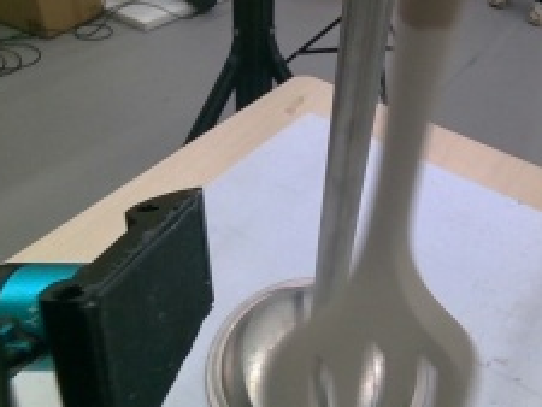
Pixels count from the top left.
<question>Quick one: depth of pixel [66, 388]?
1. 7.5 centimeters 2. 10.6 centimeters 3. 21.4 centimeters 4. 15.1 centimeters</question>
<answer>1</answer>
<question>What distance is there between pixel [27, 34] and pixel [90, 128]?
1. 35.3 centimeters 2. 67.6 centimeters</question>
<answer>2</answer>
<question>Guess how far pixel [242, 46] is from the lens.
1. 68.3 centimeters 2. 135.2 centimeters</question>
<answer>2</answer>
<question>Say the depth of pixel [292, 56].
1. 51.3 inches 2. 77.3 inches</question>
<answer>2</answer>
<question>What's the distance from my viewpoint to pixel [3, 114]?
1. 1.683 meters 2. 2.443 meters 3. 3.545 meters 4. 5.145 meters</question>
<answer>1</answer>
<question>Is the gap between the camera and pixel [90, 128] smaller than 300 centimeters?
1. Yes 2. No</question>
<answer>1</answer>
